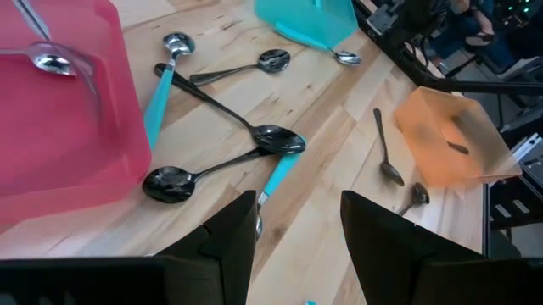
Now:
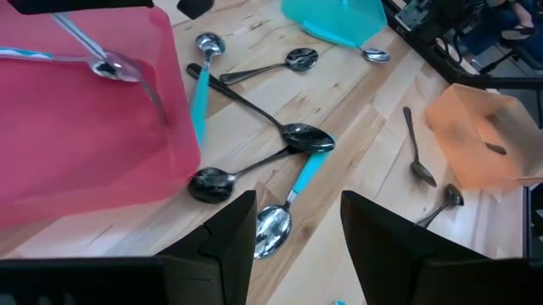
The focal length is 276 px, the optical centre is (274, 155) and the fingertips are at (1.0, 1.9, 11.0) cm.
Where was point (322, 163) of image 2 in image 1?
[294, 165]
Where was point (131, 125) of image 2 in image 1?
[80, 124]
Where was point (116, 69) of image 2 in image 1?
[62, 63]
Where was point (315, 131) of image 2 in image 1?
[286, 133]
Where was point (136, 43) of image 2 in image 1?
[86, 38]
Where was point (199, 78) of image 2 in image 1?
[162, 77]
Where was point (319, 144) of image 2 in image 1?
[289, 146]
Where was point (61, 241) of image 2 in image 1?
[20, 246]
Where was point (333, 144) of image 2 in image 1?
[303, 145]
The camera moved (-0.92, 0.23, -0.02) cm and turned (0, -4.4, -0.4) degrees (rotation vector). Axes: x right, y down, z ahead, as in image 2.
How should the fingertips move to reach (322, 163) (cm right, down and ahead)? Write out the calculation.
Match in image 1: (294, 165)
Lens distortion: small
With the camera's turn undone = (294, 165) rotated by (0, 4.4, 0.4) degrees = (315, 165)
Disparity in x = 315 - 322 = -7 px, too small to triangulate
Depth ≈ 35.6 cm
Right of the camera = (x - centre x) · depth / focal length = (322 - 274) · 35.6 / 276 = 6.2 cm
Down from the camera = (y - centre y) · depth / focal length = (163 - 155) · 35.6 / 276 = 1.0 cm
Offset = (right, down, depth) - fingertips = (6.2, 1.0, 35.6) - (1.0, 1.9, 11.0) = (5.2, -0.9, 24.6) cm
Is that point where the fingertips would close? no
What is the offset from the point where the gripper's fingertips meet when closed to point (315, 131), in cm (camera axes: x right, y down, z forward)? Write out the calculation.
Match in image 1: (286, 133)
Lens distortion: small
With the camera's turn undone = (286, 133) rotated by (0, 4.4, 0.4) degrees = (308, 133)
Disparity in x = 308 - 315 = -7 px, too small to triangulate
Depth ≈ 34.6 cm
Right of the camera = (x - centre x) · depth / focal length = (315 - 274) · 34.6 / 276 = 5.1 cm
Down from the camera = (y - centre y) · depth / focal length = (131 - 155) · 34.6 / 276 = -3.0 cm
Offset = (right, down, depth) - fingertips = (5.1, -3.0, 34.6) - (1.0, 1.9, 11.0) = (4.1, -4.9, 23.6) cm
Is that point where the fingertips would close? no
